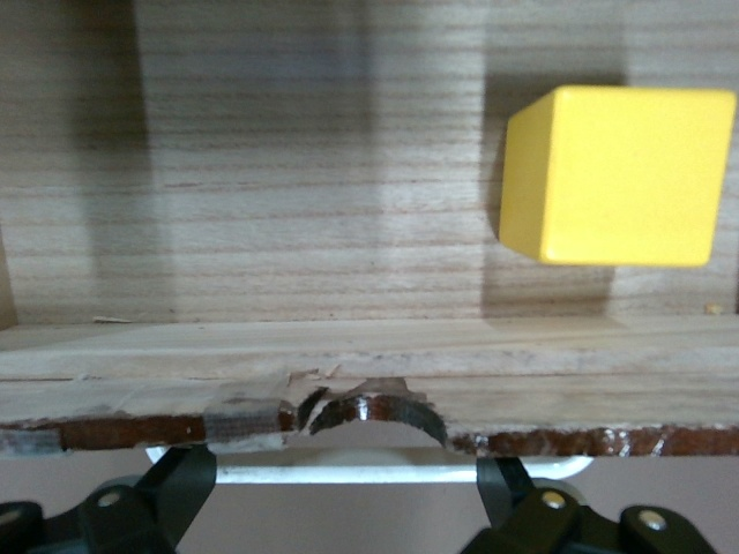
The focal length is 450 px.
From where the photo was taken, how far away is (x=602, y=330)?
16.2cm

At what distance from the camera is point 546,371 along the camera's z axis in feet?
0.477

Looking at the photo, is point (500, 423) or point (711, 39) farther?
point (711, 39)

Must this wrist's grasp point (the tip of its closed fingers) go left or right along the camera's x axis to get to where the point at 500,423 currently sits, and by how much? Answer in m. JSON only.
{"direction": "right", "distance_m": 0.045}

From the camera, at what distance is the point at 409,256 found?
177 millimetres

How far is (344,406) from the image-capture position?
134 mm

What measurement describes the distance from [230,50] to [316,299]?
0.099 metres

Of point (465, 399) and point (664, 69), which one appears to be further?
point (664, 69)

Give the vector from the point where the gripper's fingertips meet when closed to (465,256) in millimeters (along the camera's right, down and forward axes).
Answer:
(47, -72, 12)

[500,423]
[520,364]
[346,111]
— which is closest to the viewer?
[500,423]

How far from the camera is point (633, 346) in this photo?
147 millimetres

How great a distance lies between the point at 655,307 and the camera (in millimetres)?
178

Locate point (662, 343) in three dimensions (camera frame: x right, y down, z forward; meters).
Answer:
(0.097, 0.021, 0.149)

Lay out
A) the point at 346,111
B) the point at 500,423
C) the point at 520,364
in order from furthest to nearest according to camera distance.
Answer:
the point at 346,111, the point at 520,364, the point at 500,423

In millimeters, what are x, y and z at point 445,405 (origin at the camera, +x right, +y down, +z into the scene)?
(21, 36, 130)

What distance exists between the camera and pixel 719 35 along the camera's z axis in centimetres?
16.0

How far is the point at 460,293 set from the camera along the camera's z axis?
17.9cm

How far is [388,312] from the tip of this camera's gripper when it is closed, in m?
0.055

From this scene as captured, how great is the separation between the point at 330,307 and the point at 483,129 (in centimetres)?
9.0

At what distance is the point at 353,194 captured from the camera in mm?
173

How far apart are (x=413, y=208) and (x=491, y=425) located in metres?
0.087

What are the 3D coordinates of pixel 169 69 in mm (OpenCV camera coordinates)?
(-76, -79, 165)

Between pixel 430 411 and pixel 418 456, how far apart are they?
0.136ft

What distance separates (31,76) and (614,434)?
0.229m

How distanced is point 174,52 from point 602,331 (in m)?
0.187

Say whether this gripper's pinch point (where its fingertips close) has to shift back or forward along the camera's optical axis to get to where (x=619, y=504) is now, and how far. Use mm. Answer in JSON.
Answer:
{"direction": "forward", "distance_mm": 128}

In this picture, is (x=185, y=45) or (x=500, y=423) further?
(x=185, y=45)
